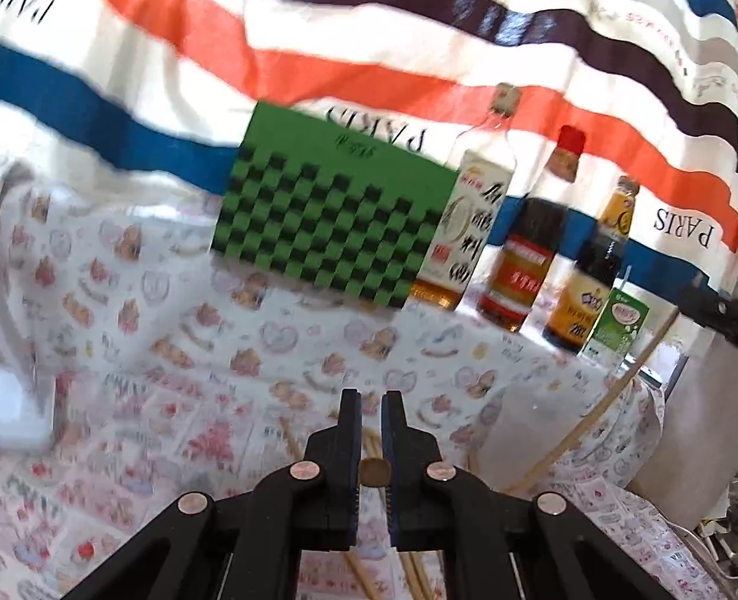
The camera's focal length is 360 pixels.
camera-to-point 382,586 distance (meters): 0.19
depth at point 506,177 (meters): 0.33
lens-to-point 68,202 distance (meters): 0.26
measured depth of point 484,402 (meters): 0.39
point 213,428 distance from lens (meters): 0.28
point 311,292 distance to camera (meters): 0.32
